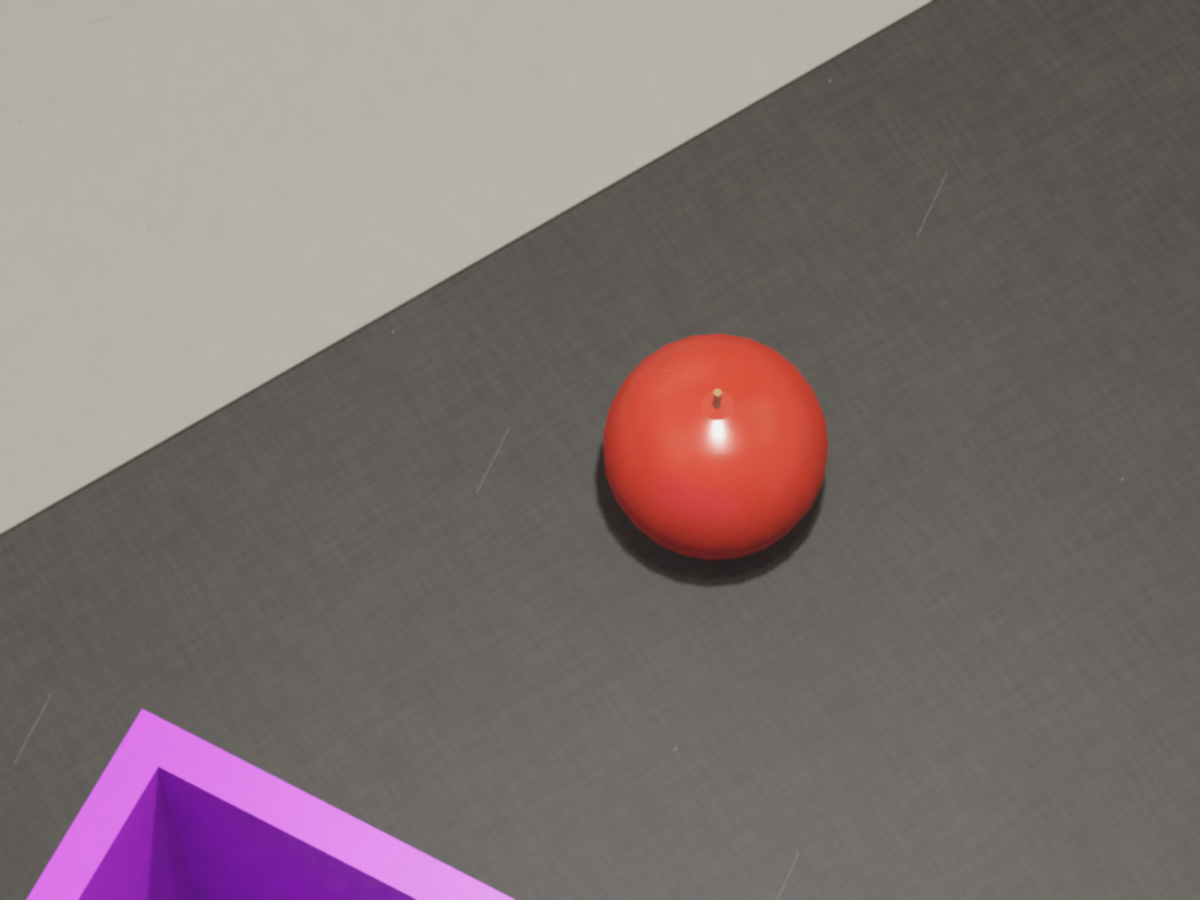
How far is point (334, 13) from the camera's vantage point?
2366mm

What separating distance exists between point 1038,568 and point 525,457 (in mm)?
174

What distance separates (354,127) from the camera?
92.14 inches

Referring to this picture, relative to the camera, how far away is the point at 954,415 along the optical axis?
1.55 m

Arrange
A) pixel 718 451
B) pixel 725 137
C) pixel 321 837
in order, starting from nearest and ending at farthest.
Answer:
pixel 321 837 → pixel 718 451 → pixel 725 137

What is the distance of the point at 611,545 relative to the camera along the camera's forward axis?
5.039 feet

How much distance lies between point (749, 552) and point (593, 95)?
2.841ft

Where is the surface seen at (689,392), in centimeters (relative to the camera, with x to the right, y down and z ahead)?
(2.9, -1.8, 148.5)

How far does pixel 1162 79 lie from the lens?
160.2 cm

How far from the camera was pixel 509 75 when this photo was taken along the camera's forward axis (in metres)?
2.35

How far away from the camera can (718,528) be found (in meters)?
1.49

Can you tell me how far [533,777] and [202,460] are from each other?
157 mm

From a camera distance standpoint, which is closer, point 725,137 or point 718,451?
point 718,451

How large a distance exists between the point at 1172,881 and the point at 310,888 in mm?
297

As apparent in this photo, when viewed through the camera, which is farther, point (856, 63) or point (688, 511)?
point (856, 63)

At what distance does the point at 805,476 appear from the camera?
4.895 ft

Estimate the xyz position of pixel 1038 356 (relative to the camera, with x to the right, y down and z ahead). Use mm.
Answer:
(147, -31, 1561)

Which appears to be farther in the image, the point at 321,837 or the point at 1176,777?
the point at 1176,777

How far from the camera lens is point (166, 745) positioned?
133.0 centimetres

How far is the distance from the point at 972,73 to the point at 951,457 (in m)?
0.14

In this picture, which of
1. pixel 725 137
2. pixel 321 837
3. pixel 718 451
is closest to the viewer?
pixel 321 837

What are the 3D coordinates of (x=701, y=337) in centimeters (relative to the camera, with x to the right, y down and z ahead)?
(3.3, -3.6, 150.5)

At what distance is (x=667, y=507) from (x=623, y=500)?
0.067 feet
